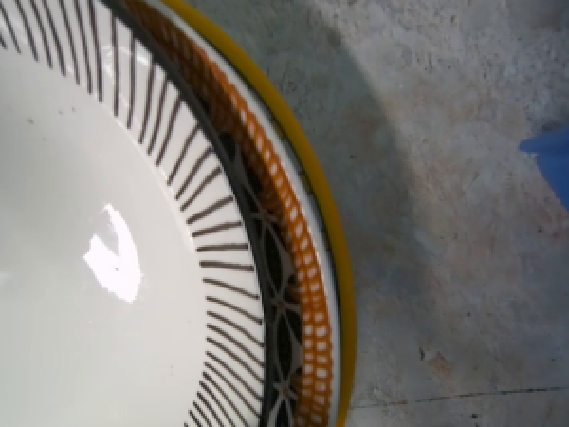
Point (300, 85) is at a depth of thirteen centimetres.
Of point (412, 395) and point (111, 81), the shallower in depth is point (111, 81).
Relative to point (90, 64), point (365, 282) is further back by four centimetres.
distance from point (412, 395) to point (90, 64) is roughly fourteen centimetres
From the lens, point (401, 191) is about thirteen centimetres away.
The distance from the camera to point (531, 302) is thirteen centimetres.
